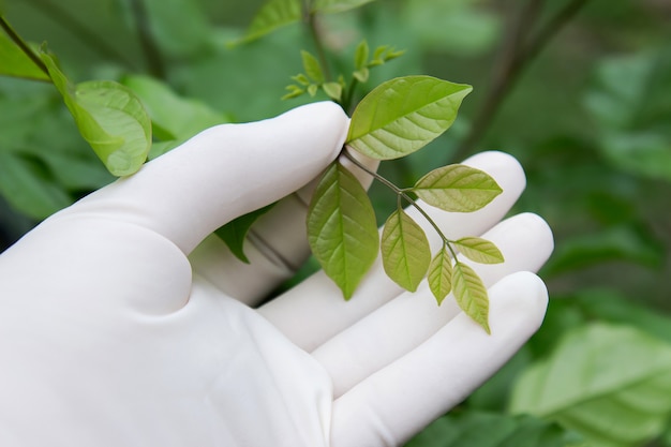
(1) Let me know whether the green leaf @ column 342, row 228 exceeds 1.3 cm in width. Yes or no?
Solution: yes
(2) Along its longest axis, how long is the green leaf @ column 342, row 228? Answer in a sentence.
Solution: A ruler laid along the green leaf @ column 342, row 228 would read about 4.7 cm.
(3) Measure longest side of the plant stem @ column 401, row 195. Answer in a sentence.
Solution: Tip to tip, the plant stem @ column 401, row 195 measures about 5.1 cm.
